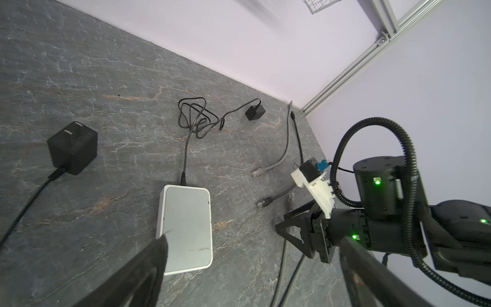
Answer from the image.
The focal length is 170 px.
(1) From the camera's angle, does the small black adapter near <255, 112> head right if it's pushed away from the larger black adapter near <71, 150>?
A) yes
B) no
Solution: A
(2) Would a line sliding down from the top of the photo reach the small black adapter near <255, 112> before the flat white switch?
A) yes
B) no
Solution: A
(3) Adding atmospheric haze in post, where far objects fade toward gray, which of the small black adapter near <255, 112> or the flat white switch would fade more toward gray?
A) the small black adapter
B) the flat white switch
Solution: A
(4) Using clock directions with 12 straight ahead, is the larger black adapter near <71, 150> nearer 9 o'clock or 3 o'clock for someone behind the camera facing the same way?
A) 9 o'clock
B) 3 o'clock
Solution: A
